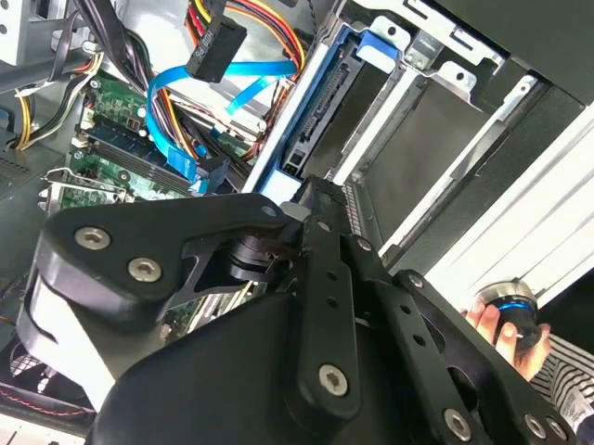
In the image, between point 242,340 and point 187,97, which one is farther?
point 187,97

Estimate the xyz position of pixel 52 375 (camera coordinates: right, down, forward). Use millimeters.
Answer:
(-213, 137, 320)

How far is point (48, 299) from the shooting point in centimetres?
6.7

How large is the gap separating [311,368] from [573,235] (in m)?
0.43

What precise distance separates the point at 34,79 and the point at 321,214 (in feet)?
0.70

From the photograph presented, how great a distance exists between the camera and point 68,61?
25.1cm

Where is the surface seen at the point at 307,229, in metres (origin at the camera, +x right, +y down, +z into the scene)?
(0.004, 0.003, 0.113)

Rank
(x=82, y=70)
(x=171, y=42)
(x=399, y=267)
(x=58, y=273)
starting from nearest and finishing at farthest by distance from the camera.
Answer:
1. (x=58, y=273)
2. (x=399, y=267)
3. (x=82, y=70)
4. (x=171, y=42)

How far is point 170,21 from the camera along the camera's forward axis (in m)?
0.29

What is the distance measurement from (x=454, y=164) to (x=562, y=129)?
0.04 metres

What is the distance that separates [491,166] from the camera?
0.535 ft

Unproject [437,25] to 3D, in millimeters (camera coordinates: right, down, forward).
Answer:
(55, -75, 140)

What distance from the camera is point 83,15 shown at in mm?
198

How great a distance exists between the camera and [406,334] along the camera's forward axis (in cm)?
8.4

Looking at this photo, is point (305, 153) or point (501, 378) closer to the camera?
point (501, 378)

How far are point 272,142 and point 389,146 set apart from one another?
162 millimetres

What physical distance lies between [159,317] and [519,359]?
0.45 metres

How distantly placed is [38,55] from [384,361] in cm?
26.5

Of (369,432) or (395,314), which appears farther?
(395,314)

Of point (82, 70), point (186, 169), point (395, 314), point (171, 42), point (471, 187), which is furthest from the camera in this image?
point (171, 42)

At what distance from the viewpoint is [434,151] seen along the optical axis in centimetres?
22.7

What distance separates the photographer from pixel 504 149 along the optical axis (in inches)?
6.25

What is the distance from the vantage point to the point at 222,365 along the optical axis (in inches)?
2.53
